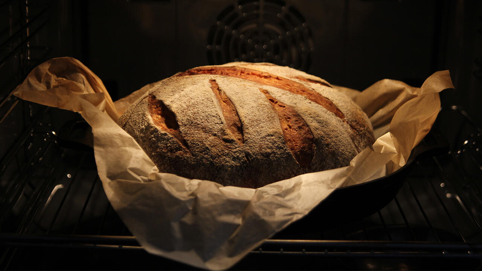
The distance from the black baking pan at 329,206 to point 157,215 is 0.153 m.
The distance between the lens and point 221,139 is 0.572 m.
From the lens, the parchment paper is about 0.497 m away.
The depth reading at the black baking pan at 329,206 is 0.519 m.
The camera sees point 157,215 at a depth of 0.490 m.
